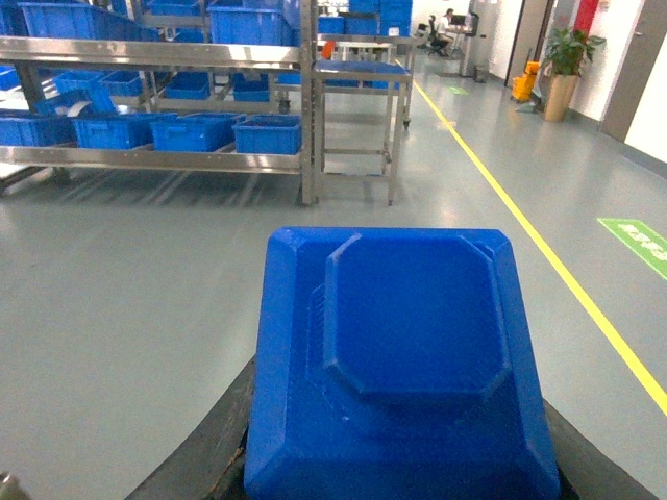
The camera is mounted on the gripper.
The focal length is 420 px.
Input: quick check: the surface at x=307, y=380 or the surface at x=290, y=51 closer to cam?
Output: The surface at x=307, y=380.
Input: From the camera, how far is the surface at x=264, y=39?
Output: About 2035 millimetres.
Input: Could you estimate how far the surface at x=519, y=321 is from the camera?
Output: About 72 millimetres.
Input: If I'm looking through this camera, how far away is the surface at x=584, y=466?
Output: About 65 millimetres.
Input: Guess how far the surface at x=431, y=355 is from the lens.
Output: About 62 millimetres.
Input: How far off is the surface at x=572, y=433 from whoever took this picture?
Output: About 84 millimetres.
